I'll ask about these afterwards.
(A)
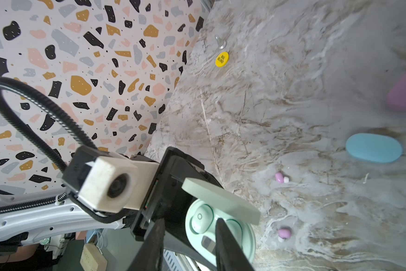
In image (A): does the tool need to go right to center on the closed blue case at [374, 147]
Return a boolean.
true
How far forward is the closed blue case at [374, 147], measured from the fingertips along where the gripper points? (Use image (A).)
~14.9 centimeters
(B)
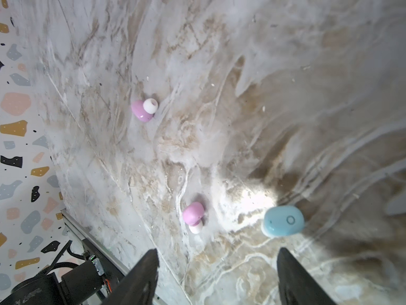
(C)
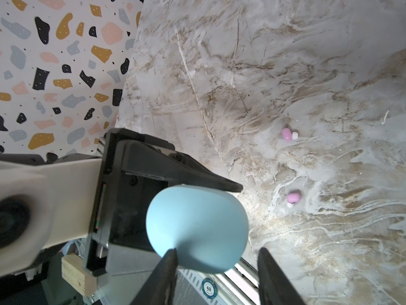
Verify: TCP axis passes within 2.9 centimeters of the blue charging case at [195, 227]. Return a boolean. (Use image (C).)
true
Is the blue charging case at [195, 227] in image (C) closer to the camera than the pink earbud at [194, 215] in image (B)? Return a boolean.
true
